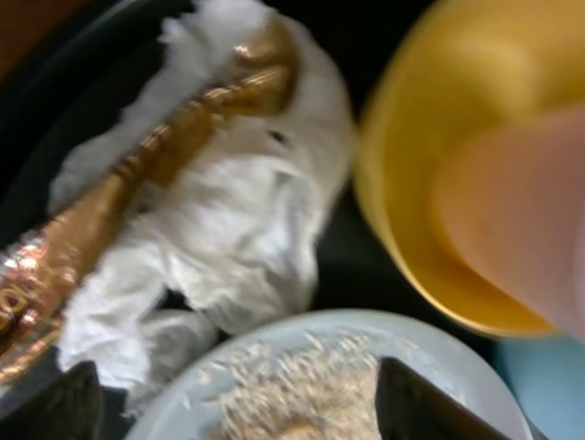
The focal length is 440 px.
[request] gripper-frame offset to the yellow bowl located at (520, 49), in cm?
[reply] Using the gripper's own axes, the move from the fingertips to the yellow bowl located at (520, 49) is 10.3 cm to the right, 6.1 cm up and 10.2 cm forward.
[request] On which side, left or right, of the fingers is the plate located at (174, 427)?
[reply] Compared with the jaws, the plate located at (174, 427) is off to the left.
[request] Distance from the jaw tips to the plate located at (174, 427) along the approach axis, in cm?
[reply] Only counting the approach direction, the plate located at (174, 427) is forward of the fingertip plane by 5.1 cm.
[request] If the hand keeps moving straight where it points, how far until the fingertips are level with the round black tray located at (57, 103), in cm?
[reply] Moving straight along its axis, the tool tip reaches the level of the round black tray located at (57, 103) after 8.9 cm.
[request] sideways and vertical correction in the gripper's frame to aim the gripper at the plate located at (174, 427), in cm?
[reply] The sideways and vertical offset from the gripper's axis to the plate located at (174, 427) is 2.6 cm to the left and 7.6 cm down.
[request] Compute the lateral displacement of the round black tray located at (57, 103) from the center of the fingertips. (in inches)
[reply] Measured left/right from the fingertips, the round black tray located at (57, 103) sits 2.6 in to the left.
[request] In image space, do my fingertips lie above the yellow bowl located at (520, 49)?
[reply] No.
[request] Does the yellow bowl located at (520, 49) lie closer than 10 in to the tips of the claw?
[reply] Yes.
